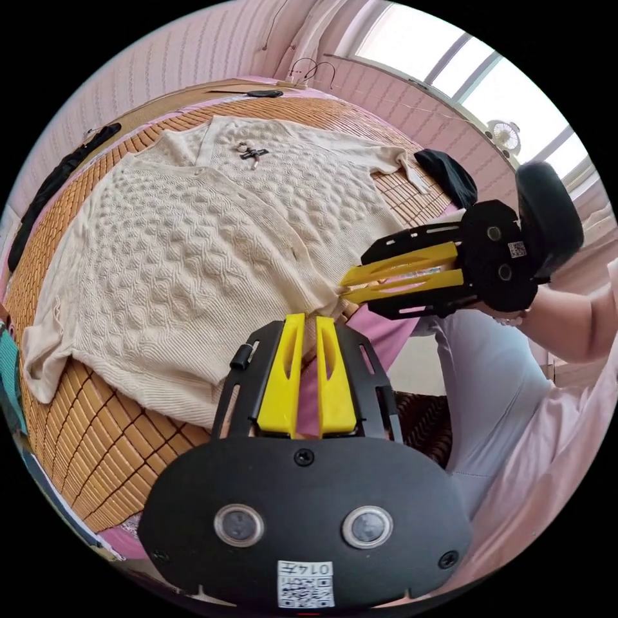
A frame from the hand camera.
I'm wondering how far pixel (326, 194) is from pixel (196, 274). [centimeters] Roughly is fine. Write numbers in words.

Twenty-four centimetres

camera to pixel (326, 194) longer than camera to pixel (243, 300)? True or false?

True

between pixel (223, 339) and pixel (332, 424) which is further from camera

Pixel (223, 339)

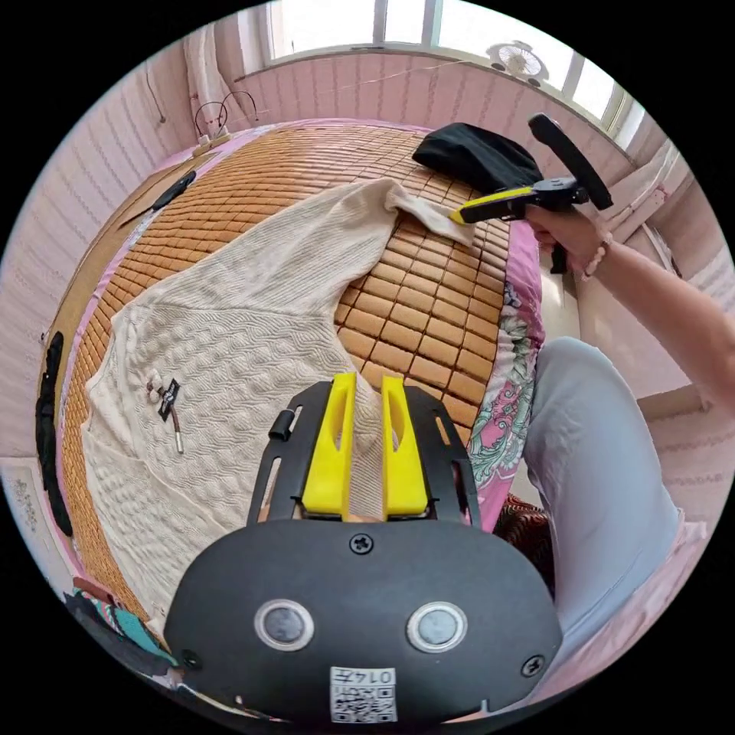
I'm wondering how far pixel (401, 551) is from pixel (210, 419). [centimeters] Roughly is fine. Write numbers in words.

Twenty-five centimetres

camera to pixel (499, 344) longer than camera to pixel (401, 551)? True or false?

True

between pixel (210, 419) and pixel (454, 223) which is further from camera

Pixel (454, 223)

